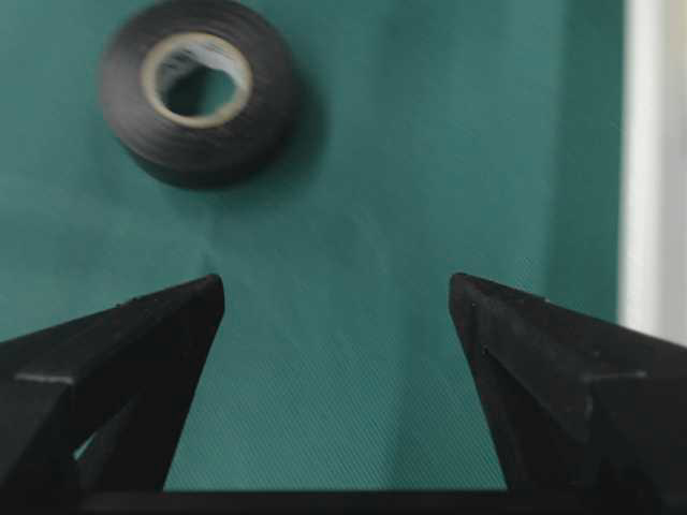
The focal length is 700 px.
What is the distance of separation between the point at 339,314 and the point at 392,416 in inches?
1.54

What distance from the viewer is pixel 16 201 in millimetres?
250

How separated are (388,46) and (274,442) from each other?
0.157 m

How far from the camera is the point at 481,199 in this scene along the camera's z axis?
25.9 cm

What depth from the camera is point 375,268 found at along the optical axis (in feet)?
0.819

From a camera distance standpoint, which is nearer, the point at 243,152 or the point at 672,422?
the point at 672,422

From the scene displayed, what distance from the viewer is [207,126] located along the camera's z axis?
0.792 ft

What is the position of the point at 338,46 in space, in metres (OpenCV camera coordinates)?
(0.000, -0.087, 0.274)

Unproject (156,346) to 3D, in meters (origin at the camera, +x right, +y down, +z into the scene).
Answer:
(-0.031, 0.013, 0.117)

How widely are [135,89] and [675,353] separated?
0.203 meters

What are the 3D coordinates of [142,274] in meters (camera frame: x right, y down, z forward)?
(-0.069, 0.002, 0.244)

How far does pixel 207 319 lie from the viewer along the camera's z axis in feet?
0.480

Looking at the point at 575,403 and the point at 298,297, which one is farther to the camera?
the point at 298,297

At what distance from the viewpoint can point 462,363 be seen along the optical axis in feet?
0.792

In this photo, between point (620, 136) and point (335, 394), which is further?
point (620, 136)

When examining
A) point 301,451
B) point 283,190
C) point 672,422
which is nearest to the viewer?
point 672,422

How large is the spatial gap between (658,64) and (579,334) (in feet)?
0.531

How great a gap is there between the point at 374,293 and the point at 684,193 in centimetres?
12.4

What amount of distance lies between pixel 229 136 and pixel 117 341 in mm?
147

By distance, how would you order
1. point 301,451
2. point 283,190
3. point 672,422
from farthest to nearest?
point 283,190 > point 301,451 > point 672,422

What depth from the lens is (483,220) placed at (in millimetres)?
256

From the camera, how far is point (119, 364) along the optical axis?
103 mm

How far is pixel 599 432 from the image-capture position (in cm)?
8.3
